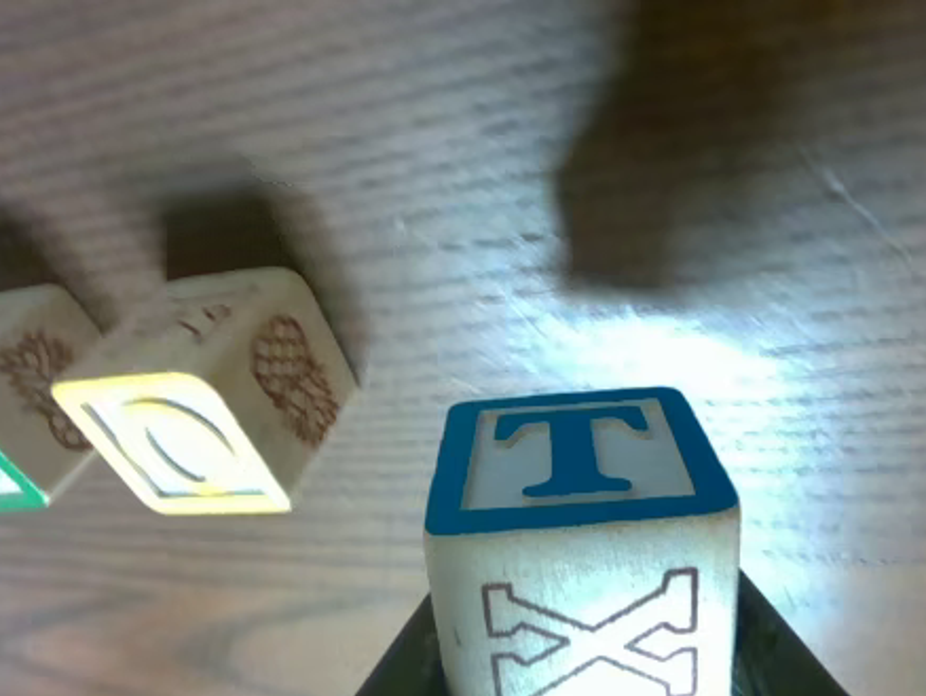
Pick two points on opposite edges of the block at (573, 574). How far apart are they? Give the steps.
Physical size ~ 3.0 cm
Edge pixels: (430, 577), (737, 572)
Apparent size = sqrt((737 - 430)**2 + (577 - 572)**2) = 307 px
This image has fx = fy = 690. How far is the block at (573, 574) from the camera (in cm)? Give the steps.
Distance = focal length * physical size / apparent size = 690 * 3.0 / 307 = 6.7 cm
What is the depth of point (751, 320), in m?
0.111
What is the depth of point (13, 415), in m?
0.120
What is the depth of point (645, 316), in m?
0.114
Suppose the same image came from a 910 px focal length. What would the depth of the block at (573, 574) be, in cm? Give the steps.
Distance = focal length * physical size / apparent size = 910 * 3.0 / 307 = 8.9 cm
